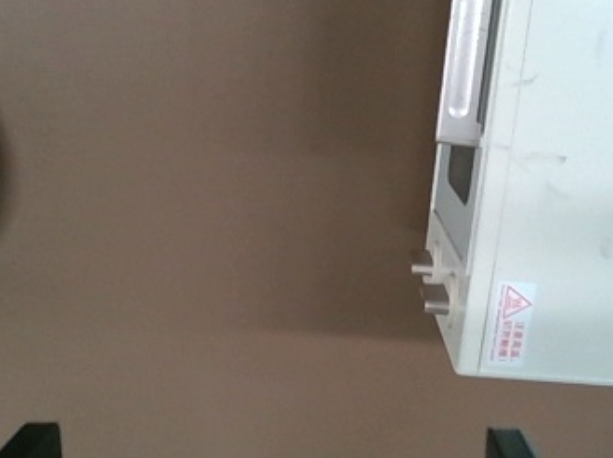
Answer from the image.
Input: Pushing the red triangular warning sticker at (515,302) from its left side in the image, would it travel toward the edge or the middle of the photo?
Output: the edge
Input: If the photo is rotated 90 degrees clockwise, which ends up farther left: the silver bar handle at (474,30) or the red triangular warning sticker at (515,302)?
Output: the red triangular warning sticker
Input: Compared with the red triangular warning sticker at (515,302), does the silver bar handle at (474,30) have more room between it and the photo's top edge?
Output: no
